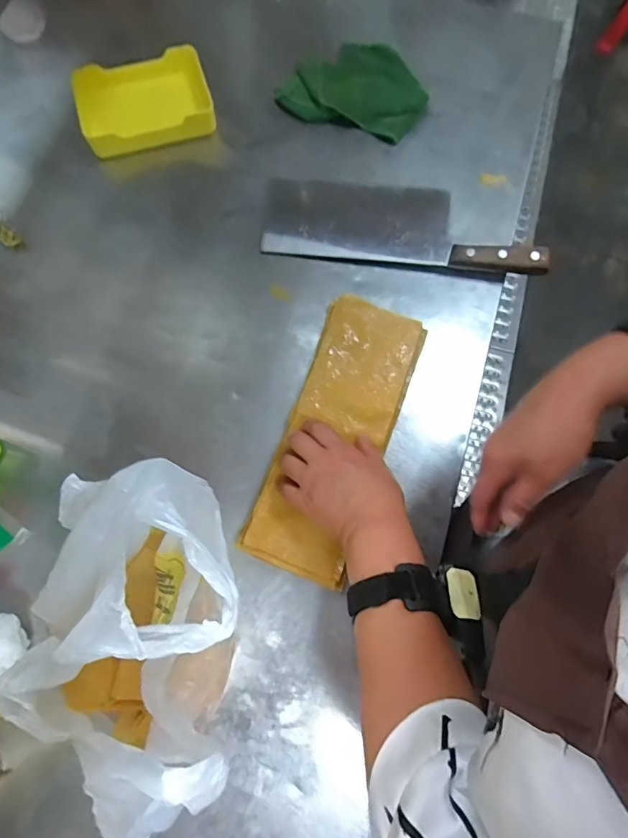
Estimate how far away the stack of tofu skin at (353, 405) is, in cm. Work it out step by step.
Endpoints: (388, 311), (287, 571)
Actual span ≈ 29.9 cm
Span in pixels = √((388 − 287)² + (571 − 311)²) = 279 px
Focal length ≈ 450 px
Depth = focal length × actual span ÷ span in pixels = 450 × 29.9 ÷ 279 = 48.2 cm
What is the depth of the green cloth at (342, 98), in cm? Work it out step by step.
Endpoints: (292, 75), (427, 110)
Actual span ≈ 19.5 cm
Span in pixels = √((427 − 292)² + (110 − 75)²) = 139 px
Depth = focal length × actual span ÷ span in pixels = 450 × 19.5 ÷ 139 = 63.1 cm
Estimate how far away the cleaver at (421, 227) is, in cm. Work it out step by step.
Endpoints: (263, 228), (548, 250)
Actual span ≈ 35.7 cm
Span in pixels = √((548 − 263)² + (250 − 228)²) = 286 px
Depth = focal length × actual span ÷ span in pixels = 450 × 35.7 ÷ 286 = 56.2 cm
